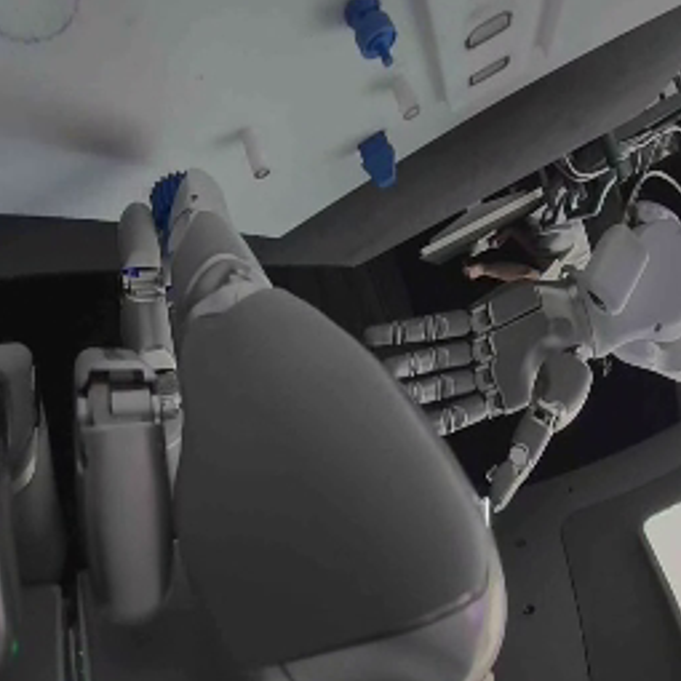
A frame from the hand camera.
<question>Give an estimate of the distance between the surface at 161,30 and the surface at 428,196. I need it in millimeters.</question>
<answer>391 mm</answer>
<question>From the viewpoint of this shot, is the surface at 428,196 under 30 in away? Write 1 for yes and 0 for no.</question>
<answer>1</answer>
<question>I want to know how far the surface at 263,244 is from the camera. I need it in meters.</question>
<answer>0.316 m</answer>
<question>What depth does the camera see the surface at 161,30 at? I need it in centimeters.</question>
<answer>7.9 cm</answer>
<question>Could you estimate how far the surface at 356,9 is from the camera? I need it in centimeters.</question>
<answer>10.3 cm</answer>
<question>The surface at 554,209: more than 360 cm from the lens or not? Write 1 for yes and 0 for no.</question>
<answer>0</answer>
